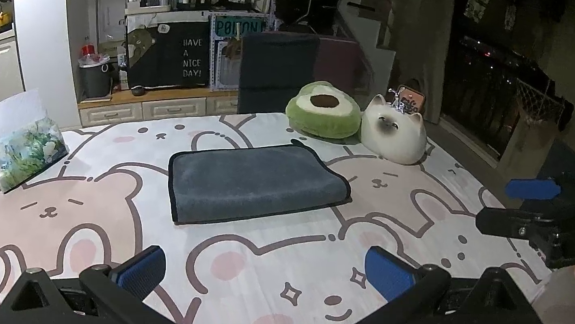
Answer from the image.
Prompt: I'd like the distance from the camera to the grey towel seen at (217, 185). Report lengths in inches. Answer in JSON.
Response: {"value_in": 20.0}

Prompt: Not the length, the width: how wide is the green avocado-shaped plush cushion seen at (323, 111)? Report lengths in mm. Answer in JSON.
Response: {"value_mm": 169}

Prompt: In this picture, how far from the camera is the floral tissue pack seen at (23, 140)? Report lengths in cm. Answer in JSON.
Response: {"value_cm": 46.3}

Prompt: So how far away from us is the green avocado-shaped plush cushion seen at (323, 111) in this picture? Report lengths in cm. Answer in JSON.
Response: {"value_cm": 65.7}

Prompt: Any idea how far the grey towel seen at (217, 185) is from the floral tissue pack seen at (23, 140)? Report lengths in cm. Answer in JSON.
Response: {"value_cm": 41.7}

